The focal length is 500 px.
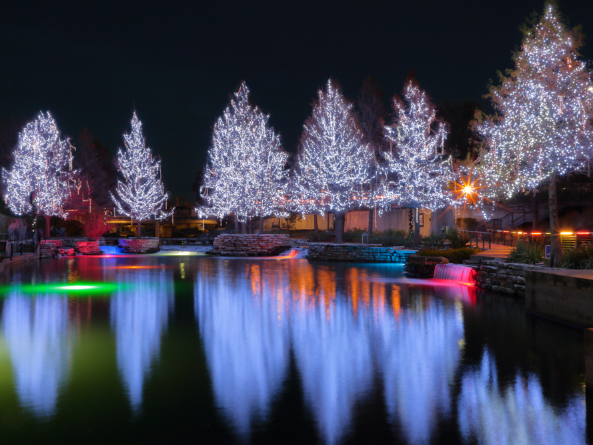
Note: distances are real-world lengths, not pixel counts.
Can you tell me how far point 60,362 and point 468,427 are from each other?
5.19 m

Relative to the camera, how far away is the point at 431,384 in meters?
5.78

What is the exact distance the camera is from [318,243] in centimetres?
2822

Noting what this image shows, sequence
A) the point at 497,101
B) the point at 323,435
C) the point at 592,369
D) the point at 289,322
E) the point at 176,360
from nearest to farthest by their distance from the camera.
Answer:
the point at 323,435, the point at 592,369, the point at 176,360, the point at 289,322, the point at 497,101

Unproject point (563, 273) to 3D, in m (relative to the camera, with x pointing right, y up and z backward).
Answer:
(5.09, -0.98, -9.63)

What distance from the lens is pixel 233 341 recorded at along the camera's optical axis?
26.3ft

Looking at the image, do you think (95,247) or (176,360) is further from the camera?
(95,247)

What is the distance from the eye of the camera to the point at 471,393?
5.43 m

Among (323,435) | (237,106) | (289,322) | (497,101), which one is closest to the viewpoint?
(323,435)

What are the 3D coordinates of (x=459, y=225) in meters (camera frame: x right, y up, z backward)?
(9.42, -0.15, -29.10)

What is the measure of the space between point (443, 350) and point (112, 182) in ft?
166

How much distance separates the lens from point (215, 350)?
24.5ft

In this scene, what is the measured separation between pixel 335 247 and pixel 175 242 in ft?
59.9

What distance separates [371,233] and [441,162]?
6.52 meters

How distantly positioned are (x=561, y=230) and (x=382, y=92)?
13695 millimetres

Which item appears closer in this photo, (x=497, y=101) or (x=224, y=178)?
(x=497, y=101)

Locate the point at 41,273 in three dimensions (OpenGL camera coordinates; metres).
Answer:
(-10.08, -2.03, -19.92)

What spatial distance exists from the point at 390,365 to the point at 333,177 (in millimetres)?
21504

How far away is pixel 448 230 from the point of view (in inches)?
1085

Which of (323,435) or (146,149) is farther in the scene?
(146,149)

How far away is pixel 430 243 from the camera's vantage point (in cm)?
2362

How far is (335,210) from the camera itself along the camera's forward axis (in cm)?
2819

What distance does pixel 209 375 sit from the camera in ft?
20.3
